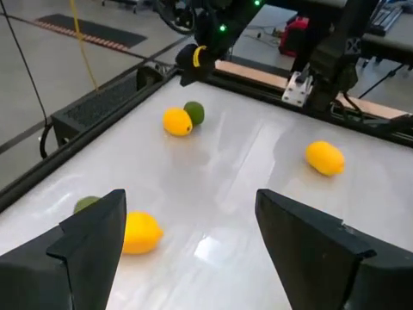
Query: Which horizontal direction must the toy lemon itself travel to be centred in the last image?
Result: right
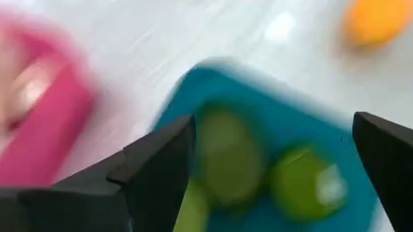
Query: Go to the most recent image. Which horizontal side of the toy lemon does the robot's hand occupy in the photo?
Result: left
